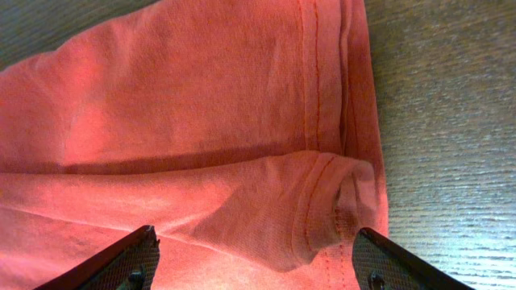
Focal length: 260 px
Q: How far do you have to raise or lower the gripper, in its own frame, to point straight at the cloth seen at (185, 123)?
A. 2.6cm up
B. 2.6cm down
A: A
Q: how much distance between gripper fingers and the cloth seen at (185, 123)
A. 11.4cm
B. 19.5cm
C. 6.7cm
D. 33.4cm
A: C
